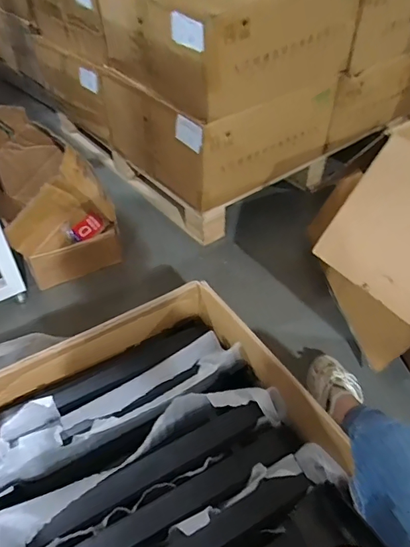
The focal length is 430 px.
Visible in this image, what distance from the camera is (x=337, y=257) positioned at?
80.8 centimetres

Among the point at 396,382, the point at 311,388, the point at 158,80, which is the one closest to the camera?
the point at 311,388

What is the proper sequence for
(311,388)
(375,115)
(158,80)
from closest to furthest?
1. (311,388)
2. (158,80)
3. (375,115)

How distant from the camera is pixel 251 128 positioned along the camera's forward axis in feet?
3.966

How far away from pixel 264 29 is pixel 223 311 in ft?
2.278

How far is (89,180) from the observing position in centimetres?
115.8

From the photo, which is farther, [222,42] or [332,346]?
[332,346]

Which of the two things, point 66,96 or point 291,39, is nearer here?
point 291,39

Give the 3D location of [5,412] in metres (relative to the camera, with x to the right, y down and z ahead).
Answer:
(-0.375, 0.261, 0.811)

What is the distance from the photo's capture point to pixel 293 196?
160.3 cm

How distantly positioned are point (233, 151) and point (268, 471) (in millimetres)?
839

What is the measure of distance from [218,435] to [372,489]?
28.9 centimetres

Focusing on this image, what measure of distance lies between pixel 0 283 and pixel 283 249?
96.2 cm

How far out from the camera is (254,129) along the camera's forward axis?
1.224 metres

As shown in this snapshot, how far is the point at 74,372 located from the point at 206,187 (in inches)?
25.04

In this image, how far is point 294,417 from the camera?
2.536ft

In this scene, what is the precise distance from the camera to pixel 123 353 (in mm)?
935

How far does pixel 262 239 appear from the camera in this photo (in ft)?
5.291

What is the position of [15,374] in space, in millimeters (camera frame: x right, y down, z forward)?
(-343, 182, 781)

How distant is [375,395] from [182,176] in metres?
0.815

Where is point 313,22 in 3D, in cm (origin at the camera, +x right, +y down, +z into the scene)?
(29.0, -67.2, 115.5)

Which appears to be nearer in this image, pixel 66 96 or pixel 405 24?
pixel 405 24

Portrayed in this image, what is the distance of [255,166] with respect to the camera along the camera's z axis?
4.380 feet
